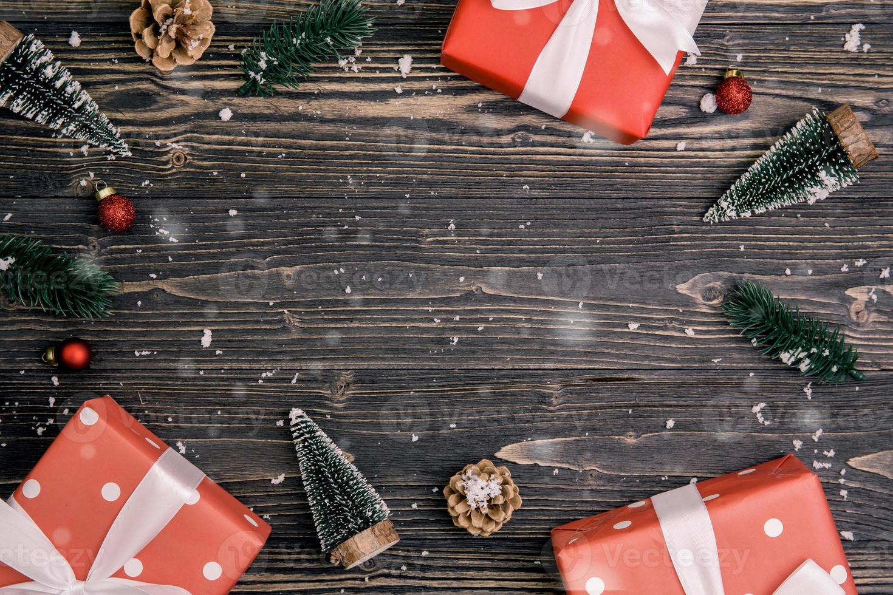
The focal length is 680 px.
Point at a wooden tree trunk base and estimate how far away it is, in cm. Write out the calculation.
Pixel: (365, 545)
Endpoints: (331, 562), (394, 530)
Size in the image = sqrt((394 - 331)^2 + (562 - 530)^2) = 71 px
True size ≈ 3.7 cm
Depth = focal length * true size / size in the image = 680 * 3.7 / 71 = 35.4 cm
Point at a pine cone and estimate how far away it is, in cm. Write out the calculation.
Pixel: (482, 498)
Endpoints: (453, 524), (511, 473)
Size in the image = sqrt((511 - 453)^2 + (524 - 473)^2) = 77 px
True size ≈ 4.2 cm
Depth = focal length * true size / size in the image = 680 * 4.2 / 77 = 37.1 cm
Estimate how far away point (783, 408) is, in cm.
40.1
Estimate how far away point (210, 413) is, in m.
0.391
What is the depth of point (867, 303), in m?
0.403
